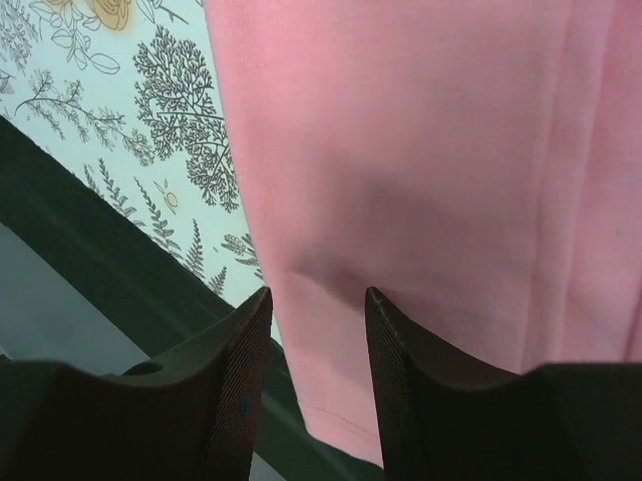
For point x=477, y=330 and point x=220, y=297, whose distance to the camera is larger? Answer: point x=220, y=297
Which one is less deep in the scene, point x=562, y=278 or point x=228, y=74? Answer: point x=562, y=278
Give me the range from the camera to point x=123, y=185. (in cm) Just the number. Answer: 21.6
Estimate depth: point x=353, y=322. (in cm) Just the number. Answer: 17.1
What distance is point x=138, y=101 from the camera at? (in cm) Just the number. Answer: 17.8
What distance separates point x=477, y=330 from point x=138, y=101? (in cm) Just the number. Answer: 17.4
